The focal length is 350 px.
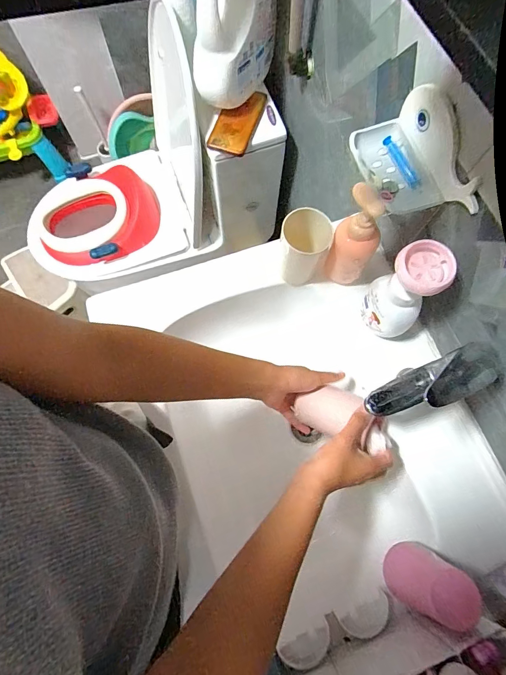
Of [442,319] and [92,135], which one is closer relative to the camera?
[442,319]

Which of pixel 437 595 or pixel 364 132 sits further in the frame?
pixel 364 132

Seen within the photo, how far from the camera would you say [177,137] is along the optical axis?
1168mm

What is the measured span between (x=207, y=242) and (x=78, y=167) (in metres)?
0.44

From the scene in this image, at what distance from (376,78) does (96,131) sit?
125.0cm

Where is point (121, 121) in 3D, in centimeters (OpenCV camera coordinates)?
(-47.9, -78.6, 127.1)

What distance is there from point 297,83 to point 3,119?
3.980 ft

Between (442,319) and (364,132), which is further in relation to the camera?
(442,319)

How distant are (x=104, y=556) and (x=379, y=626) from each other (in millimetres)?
342

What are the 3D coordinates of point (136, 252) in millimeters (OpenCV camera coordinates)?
(-319, -232, 960)

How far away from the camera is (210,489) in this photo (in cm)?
58.9

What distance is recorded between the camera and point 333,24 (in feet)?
1.71

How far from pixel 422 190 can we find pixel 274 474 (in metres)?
0.48

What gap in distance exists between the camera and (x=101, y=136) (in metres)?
1.37

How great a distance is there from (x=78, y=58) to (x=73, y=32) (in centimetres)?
8.0

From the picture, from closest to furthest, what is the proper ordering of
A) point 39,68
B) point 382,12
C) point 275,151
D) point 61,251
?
point 382,12
point 275,151
point 61,251
point 39,68

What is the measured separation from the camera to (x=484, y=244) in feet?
1.28

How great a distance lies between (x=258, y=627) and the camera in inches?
11.70

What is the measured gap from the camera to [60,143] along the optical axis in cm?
138.8

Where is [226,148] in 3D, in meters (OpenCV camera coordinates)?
(-0.051, -0.362, 0.670)

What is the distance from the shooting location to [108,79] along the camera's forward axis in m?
1.19

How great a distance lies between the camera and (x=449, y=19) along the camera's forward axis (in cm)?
22.3

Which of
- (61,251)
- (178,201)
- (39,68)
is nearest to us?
(61,251)
